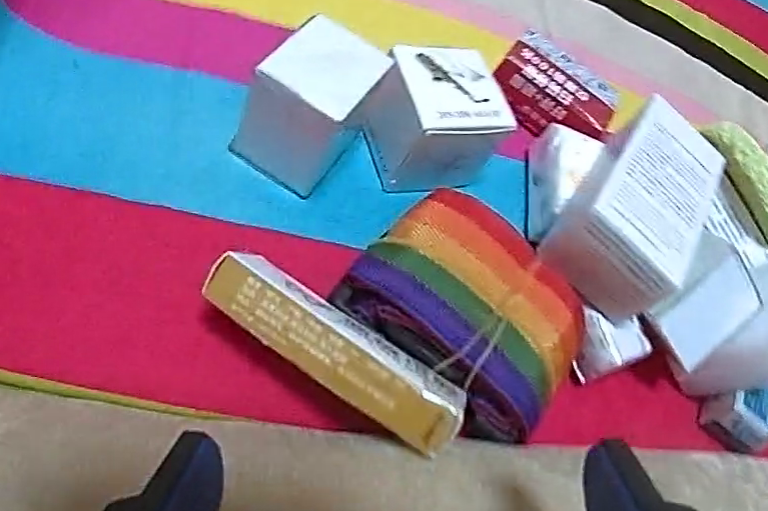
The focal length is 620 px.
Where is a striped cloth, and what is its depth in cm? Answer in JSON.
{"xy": [76, 74], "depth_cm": 19.4}
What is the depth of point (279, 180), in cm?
20.0
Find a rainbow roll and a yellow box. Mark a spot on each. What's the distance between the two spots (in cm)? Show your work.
Rainbow roll: pixel (465, 296), depth: about 17.5 cm
Yellow box: pixel (331, 349), depth: about 15.8 cm
Gap across the image: about 3.8 cm
Depth gap = 17.5 - 15.8 = 1.7 cm
Straight-line distance = sqrt(gap across the image^2 + depth gap^2) = sqrt(3.8^2 + 1.7^2) = 4.2 cm
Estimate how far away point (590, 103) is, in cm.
25.1
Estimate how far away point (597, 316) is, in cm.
20.5
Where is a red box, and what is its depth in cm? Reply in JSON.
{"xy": [554, 82], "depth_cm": 24.9}
